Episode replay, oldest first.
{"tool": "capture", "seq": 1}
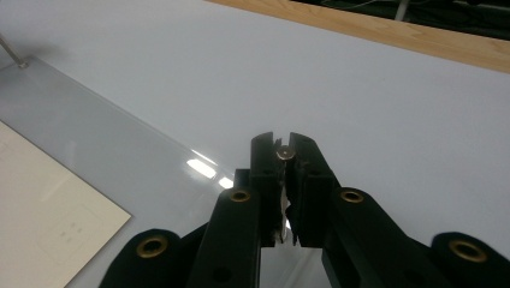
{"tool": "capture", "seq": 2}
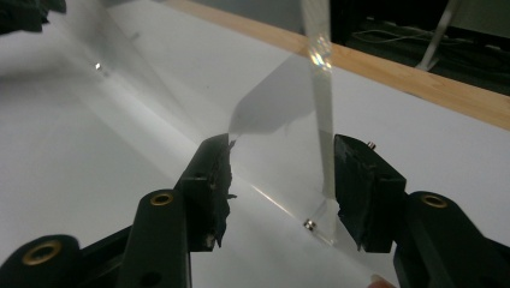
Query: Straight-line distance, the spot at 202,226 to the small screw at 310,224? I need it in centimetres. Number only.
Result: 11.1
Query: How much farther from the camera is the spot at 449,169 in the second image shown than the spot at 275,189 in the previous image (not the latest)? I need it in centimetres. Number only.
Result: 12.0
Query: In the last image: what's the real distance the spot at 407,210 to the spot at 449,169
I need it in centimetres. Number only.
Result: 16.9
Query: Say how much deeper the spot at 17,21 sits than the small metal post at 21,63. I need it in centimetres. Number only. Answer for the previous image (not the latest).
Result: 7.9
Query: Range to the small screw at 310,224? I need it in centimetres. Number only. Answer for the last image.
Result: 17.1
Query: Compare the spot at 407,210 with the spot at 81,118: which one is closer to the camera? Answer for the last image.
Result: spot at 407,210
